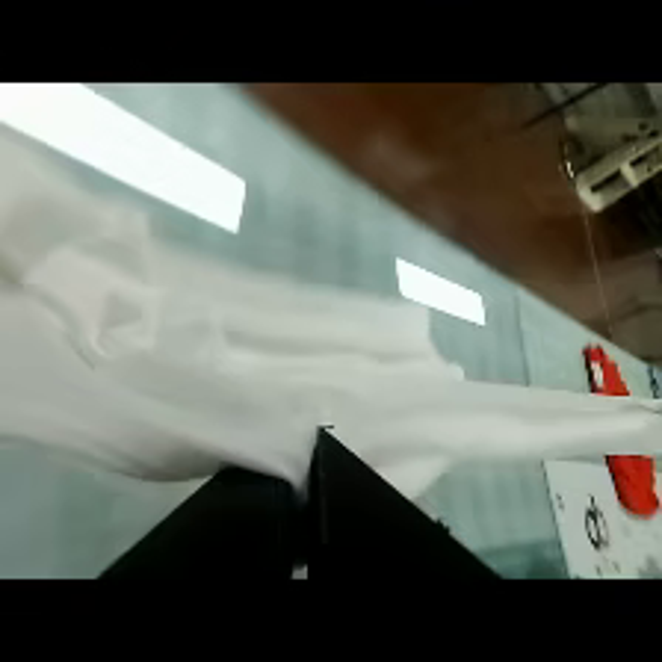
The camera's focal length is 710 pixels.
If I'm looking through this camera, how far away is the point at column 96, row 140?
A) 51 centimetres
B) 28 centimetres
A)
From the camera, how far is the point at column 155, row 220?
A) 53 centimetres
B) 31 centimetres
A)
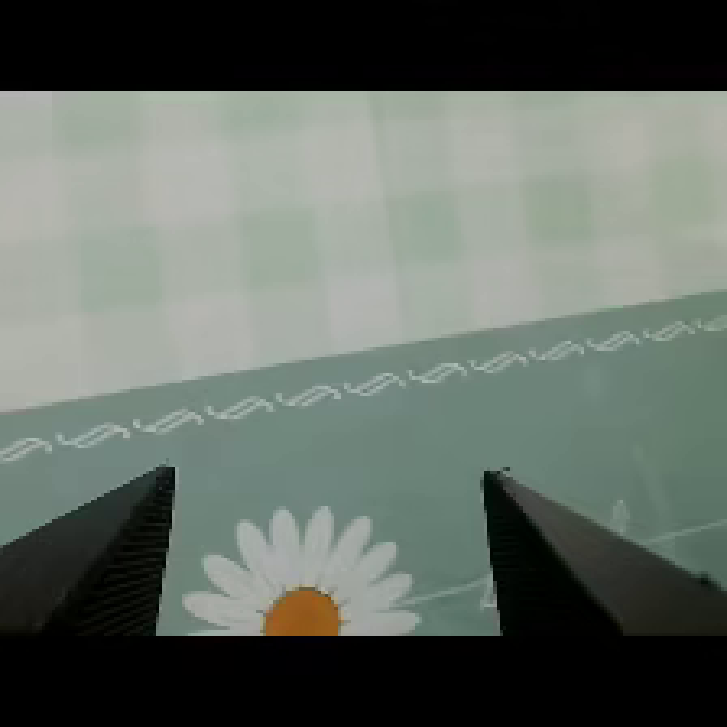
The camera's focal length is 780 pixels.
If I'm looking through this camera, how far away is the point at column 533, row 309?
A) 170 centimetres
B) 41 centimetres
C) 84 centimetres
B)
From the camera, how far is the point at column 283, row 546?
A) 38 centimetres
B) 21 centimetres
A)
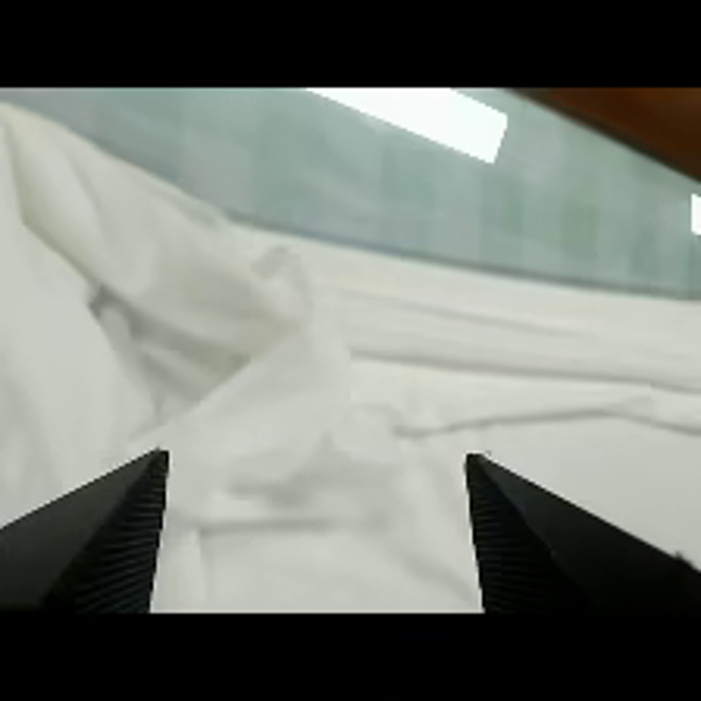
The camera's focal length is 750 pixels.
If I'm looking through this camera, how far away is the point at column 445, row 295?
A) 27 centimetres
B) 43 centimetres
B)
From the camera, how far is the point at column 567, row 424?
A) 75 centimetres
B) 48 centimetres
B)
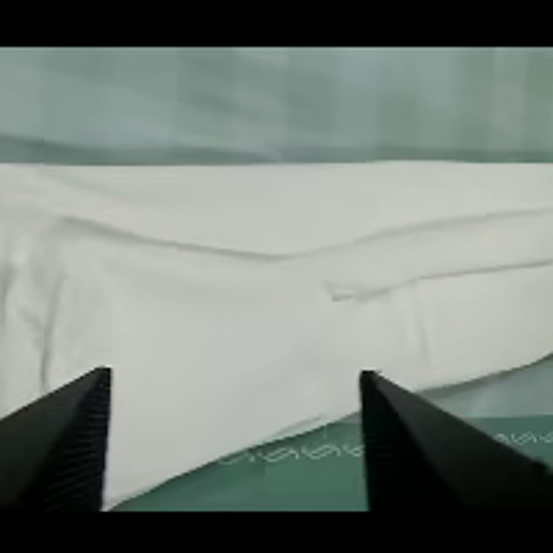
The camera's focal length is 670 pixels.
If I'm looking through this camera, how far away is the point at column 482, row 385?
A) 37 centimetres
B) 74 centimetres
C) 27 centimetres
D) 53 centimetres
D)
From the camera, how far is the point at column 446, row 81?
A) 100 centimetres
B) 13 centimetres
C) 51 centimetres
D) 26 centimetres
C)
